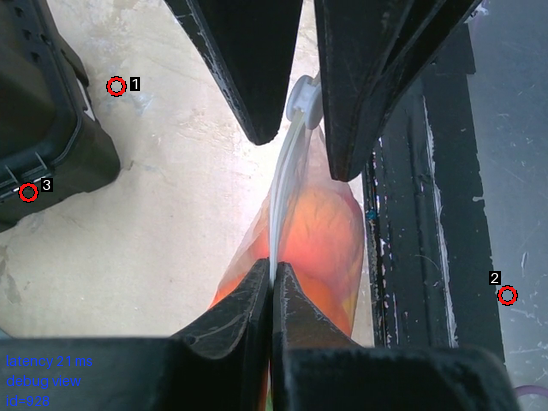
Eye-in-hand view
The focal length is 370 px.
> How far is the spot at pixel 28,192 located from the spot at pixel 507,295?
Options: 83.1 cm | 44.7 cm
44.7 cm
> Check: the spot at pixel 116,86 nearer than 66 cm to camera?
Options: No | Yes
Yes
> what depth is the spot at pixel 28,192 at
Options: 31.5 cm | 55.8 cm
31.5 cm
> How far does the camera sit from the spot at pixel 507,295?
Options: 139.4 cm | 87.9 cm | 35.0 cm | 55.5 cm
35.0 cm
